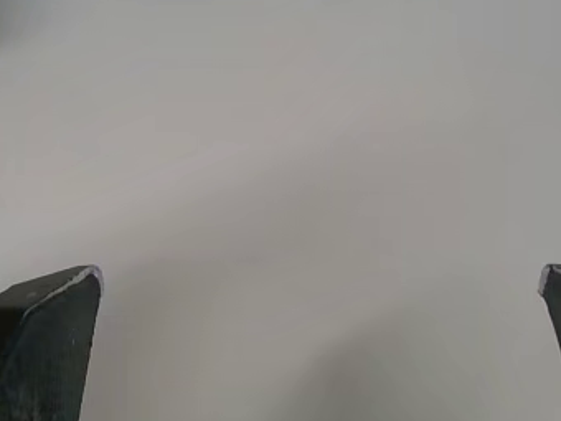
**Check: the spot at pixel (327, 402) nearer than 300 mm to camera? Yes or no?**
yes

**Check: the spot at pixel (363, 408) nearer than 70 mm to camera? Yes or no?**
no

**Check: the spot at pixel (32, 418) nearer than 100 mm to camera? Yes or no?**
yes

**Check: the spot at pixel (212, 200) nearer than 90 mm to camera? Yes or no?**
no

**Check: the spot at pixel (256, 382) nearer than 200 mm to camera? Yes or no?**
yes

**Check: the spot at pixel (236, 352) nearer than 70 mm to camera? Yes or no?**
no

